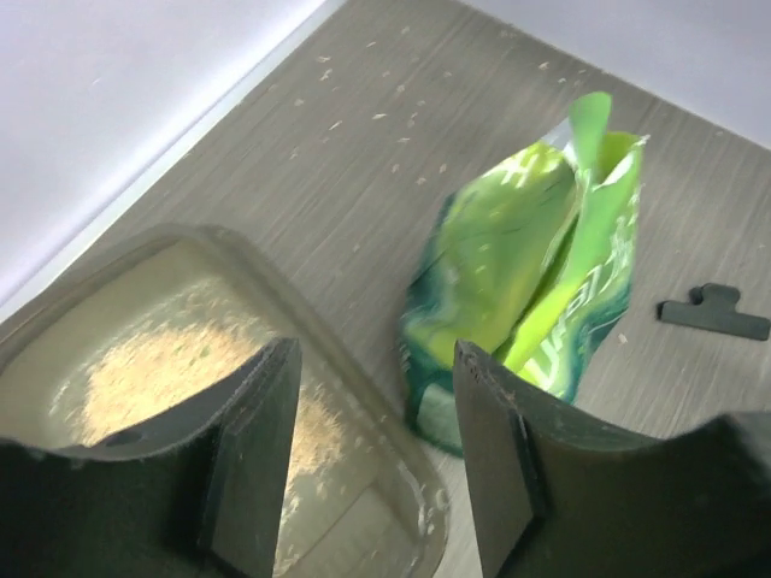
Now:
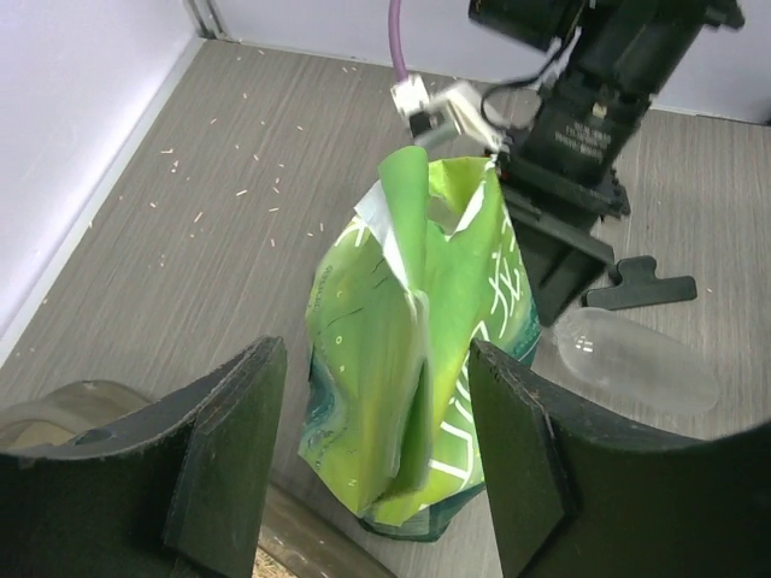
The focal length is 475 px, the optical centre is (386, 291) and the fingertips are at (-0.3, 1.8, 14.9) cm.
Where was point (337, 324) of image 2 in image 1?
[485, 236]
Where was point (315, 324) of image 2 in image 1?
[459, 231]
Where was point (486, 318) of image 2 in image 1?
[601, 265]
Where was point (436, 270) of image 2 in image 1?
[583, 209]
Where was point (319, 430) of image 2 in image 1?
[426, 319]
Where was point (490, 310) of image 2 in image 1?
[606, 261]
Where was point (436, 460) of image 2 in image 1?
[534, 361]
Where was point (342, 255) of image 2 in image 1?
[490, 186]
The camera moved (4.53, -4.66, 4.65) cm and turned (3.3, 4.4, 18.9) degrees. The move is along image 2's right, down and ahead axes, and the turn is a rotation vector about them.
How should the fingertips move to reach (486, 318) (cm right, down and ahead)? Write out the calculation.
Match in image 1: (601, 265)
Lens distortion: small
Corrected for the turn = (601, 265) rotated by (-3.3, -4.4, -18.9) degrees = (543, 232)
Shift in y = 232 - 318 = -86 px
Pixels from centre = 232 - 291 = -59 px
Depth = (focal length * move down - pixels from centre * move ahead) / shift = (475 * (-4.66) - (-59) * 4.65) / (-86) = (-2213.5 - (-274.35)) / (-86) = -1939.15 / (-86) = 22.5 cm
Right of the camera = (x - centre x) * depth / focal length = (486 - 386) * 22.5 / 475 = 4.7 cm
Down from the camera = (y - centre y) * depth / focal length = (318 - 291) * 22.5 / 475 = 1.3 cm
Offset = (right, down, depth) - fingertips = (4.7, 1.3, 22.5) - (-0.3, 1.8, 14.9) = (5.0, -0.5, 7.6) cm
Would the fingertips close on that exact spot? no
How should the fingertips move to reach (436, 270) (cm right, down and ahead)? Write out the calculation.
Match in image 1: (583, 209)
Lens distortion: small
Corrected for the turn = (583, 209) rotated by (-3.3, -4.4, -18.9) degrees = (509, 187)
Shift in y = 187 - 270 = -83 px
Pixels from centre = 187 - 291 = -104 px
Depth = (focal length * move down - pixels from centre * move ahead) / shift = (475 * (-4.66) - (-104) * 4.65) / (-83) = (-2213.5 - (-483.6)) / (-83) = -1729.9 / (-83) = 20.8 cm
Right of the camera = (x - centre x) * depth / focal length = (436 - 386) * 20.8 / 475 = 2.2 cm
Down from the camera = (y - centre y) * depth / focal length = (270 - 291) * 20.8 / 475 = -0.9 cm
Offset = (right, down, depth) - fingertips = (2.2, -0.9, 20.8) - (-0.3, 1.8, 14.9) = (2.5, -2.7, 5.9) cm
Would the fingertips close on that exact spot? no
